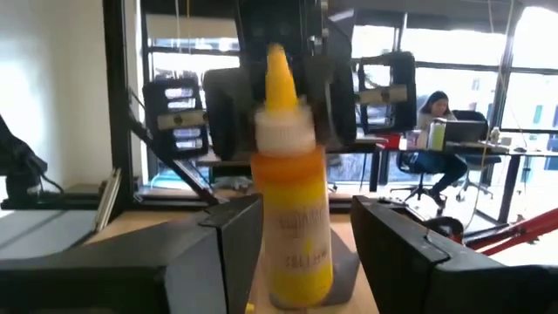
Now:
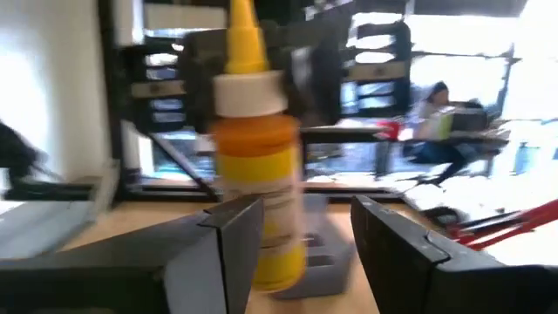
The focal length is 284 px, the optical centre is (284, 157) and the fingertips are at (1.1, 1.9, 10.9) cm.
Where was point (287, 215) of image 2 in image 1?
[318, 236]
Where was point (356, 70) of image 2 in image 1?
[363, 97]
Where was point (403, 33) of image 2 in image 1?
[408, 62]
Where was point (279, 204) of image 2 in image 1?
[311, 226]
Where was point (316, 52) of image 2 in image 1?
[331, 87]
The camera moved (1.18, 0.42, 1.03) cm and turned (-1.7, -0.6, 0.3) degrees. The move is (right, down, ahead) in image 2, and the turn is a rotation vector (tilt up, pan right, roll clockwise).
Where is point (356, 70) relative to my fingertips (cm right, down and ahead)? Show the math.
In image 1: (363, 97)
Lens distortion: small, but the point shifts too little to triangulate reliably
Depth by eye ~ 17.6 cm
Right of the camera = (x - centre x) * depth / focal length = (356 - 284) * 17.6 / 284 = 4.5 cm
Down from the camera = (y - centre y) * depth / focal length = (70 - 157) * 17.6 / 284 = -5.4 cm
Offset = (right, down, depth) - fingertips = (4.5, -5.4, 17.6) - (1.1, 1.9, 10.9) = (3.4, -7.3, 6.7) cm
Between the fingers? no
